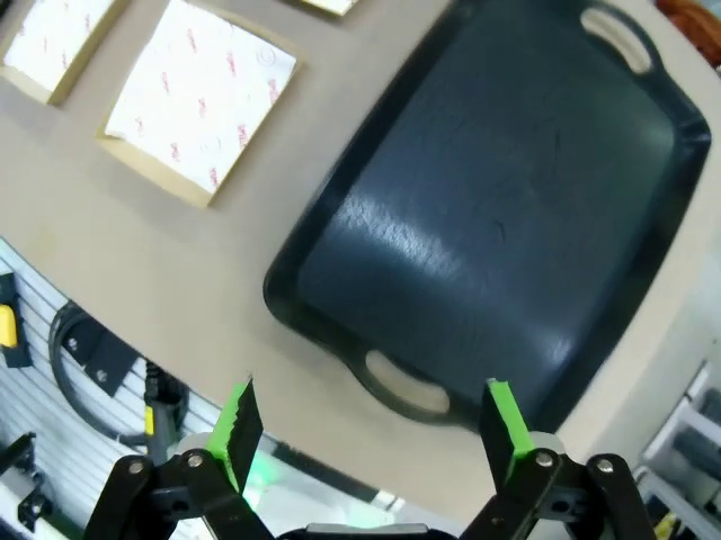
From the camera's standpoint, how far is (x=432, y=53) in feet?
0.937

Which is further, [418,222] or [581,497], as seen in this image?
[418,222]

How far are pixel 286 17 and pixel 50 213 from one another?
0.283 metres

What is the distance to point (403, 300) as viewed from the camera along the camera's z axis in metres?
0.324

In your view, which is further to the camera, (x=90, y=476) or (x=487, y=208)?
(x=90, y=476)

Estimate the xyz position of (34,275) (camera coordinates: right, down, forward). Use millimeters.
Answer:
(-482, -6, 456)

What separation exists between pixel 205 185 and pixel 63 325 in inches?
13.67

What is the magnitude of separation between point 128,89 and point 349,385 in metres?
0.312

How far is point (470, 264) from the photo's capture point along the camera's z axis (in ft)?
1.053

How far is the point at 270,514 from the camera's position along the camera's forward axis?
0.471 metres

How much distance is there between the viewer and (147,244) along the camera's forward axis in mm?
314

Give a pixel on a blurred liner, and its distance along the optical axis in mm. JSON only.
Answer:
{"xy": [204, 95], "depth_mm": 294}

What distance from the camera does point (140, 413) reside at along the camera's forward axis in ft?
1.600

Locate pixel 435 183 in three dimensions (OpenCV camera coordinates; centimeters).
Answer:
(5.4, -7.4, 31.0)

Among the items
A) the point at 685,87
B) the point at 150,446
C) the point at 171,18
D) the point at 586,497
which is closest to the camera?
the point at 586,497

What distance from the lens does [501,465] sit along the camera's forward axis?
0.103 meters

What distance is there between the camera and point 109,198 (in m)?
0.307

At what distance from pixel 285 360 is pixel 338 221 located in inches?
4.85
